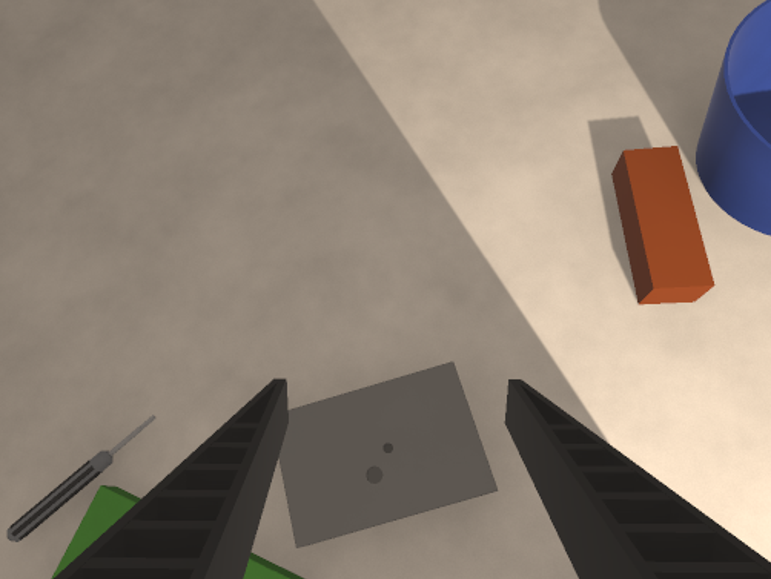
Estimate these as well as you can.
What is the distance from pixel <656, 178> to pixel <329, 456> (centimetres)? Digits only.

25.2

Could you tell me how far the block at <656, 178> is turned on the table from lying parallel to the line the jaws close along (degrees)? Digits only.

90

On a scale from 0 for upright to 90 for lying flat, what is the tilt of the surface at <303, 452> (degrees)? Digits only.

90

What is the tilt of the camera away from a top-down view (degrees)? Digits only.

24

